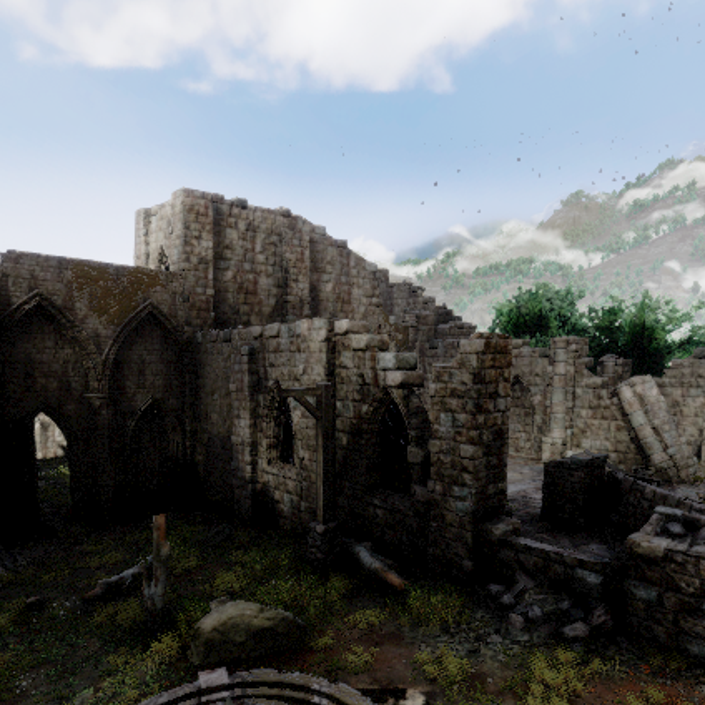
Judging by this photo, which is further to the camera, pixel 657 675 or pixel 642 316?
pixel 642 316

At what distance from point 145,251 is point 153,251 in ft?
1.74

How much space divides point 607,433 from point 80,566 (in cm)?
2138

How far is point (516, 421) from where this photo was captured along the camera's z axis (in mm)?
27514

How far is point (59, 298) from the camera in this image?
19879mm

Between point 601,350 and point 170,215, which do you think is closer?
point 170,215

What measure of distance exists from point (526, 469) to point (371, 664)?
16.8m

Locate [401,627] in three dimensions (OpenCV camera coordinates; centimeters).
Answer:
(95, 531, 964)

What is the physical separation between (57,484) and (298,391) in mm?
22000

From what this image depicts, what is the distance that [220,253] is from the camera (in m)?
24.7

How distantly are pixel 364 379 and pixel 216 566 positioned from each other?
6.55 meters

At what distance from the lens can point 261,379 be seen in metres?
19.1

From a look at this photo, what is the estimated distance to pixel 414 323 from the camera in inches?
1275

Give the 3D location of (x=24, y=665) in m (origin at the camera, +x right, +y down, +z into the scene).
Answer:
(-5.90, 5.65, 9.16)

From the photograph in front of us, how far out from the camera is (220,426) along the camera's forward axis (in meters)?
21.6

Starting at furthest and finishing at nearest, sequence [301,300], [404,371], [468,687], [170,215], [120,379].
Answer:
[301,300], [170,215], [120,379], [404,371], [468,687]

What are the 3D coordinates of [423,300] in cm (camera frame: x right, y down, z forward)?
(518, -359, 3912)

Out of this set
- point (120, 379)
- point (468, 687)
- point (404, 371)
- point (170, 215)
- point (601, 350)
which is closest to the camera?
point (468, 687)

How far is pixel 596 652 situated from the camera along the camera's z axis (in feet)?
26.7

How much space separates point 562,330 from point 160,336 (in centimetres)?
3082

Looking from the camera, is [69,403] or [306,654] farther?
[69,403]

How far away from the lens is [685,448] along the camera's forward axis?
2166 centimetres

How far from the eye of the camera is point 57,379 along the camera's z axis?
19874 millimetres
